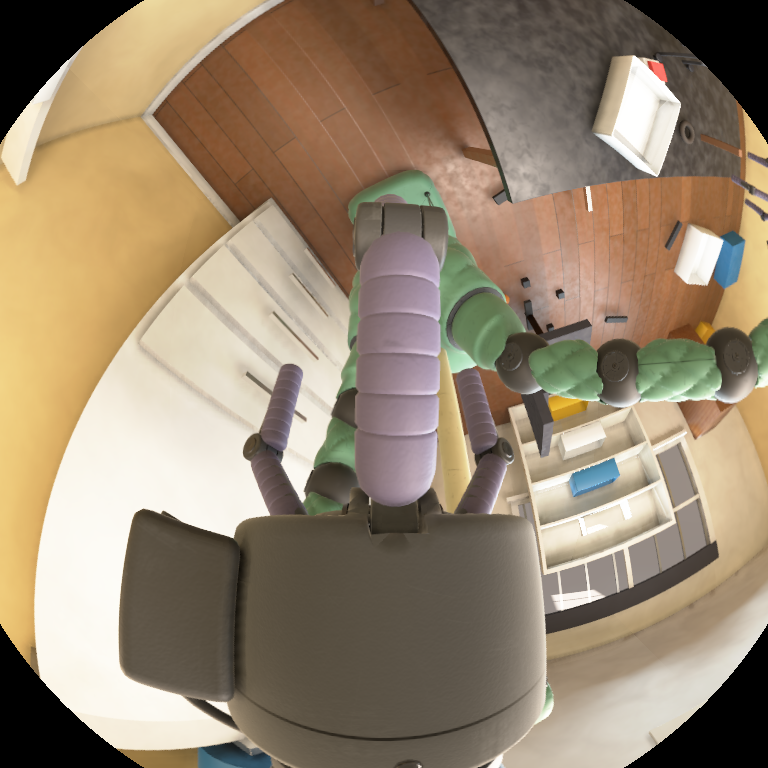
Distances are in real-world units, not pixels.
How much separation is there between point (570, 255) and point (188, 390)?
206.2 centimetres

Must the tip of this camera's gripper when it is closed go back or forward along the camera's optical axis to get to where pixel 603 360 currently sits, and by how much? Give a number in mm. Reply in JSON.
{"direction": "forward", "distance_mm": 167}

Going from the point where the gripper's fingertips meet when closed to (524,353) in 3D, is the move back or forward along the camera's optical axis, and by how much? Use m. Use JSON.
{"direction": "forward", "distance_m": 0.289}

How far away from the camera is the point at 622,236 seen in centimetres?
115.1

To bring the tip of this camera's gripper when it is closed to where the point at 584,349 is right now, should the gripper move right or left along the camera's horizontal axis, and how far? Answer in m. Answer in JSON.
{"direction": "right", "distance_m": 0.301}

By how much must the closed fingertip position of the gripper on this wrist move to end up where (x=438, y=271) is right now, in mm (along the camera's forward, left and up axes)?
(-86, -10, -6)

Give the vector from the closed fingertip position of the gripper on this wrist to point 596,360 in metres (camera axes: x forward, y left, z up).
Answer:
(0.179, -0.305, 0.008)

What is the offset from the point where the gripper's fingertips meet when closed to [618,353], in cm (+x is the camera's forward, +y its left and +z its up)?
(14.8, -32.3, 1.7)

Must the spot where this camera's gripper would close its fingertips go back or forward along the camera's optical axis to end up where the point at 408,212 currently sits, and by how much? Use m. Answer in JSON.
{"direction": "back", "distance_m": 0.089}

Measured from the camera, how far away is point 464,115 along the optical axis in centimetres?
80.3

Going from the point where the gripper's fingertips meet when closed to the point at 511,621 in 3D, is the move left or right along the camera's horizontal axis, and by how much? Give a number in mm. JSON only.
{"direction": "right", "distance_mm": 22}

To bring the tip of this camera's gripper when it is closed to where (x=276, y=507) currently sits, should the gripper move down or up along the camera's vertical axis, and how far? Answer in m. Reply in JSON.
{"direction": "down", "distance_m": 0.070}

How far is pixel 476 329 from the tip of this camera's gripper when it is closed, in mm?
413

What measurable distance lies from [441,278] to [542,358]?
0.27m

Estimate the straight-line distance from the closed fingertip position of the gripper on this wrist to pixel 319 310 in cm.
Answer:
109.8

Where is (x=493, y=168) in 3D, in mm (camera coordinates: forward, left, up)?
(1012, -561, 1104)

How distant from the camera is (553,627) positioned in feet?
4.62

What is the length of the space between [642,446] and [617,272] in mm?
1598

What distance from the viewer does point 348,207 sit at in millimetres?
1115

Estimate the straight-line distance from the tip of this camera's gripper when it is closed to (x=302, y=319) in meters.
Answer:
1.06
